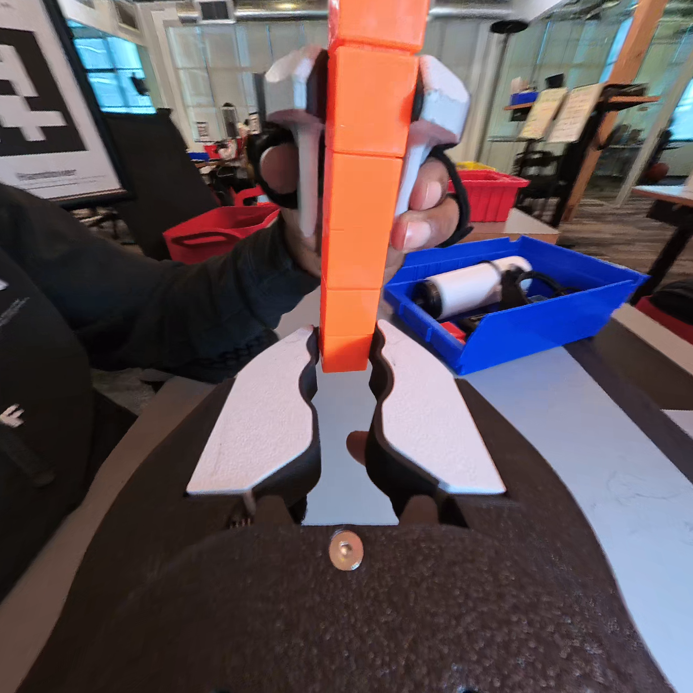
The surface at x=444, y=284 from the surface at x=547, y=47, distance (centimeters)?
Approx. 703.2 centimeters.
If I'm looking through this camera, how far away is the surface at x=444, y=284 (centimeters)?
Approx. 44.8 centimeters.
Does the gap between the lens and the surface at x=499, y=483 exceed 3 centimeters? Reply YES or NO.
YES.
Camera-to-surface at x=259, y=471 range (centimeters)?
Approx. 6.6 centimeters.
